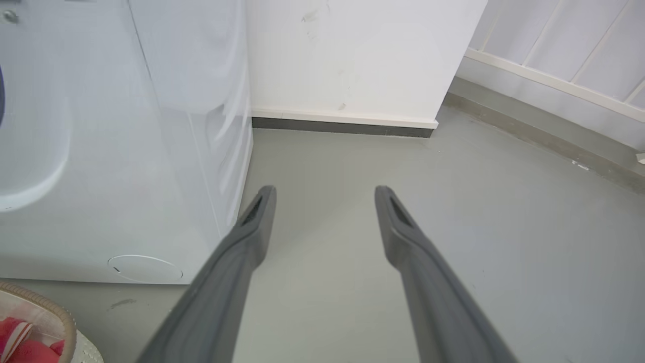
### Locate a dark baseboard and estimate the distance from the camera (meters).
x=342, y=125, 0.929 metres

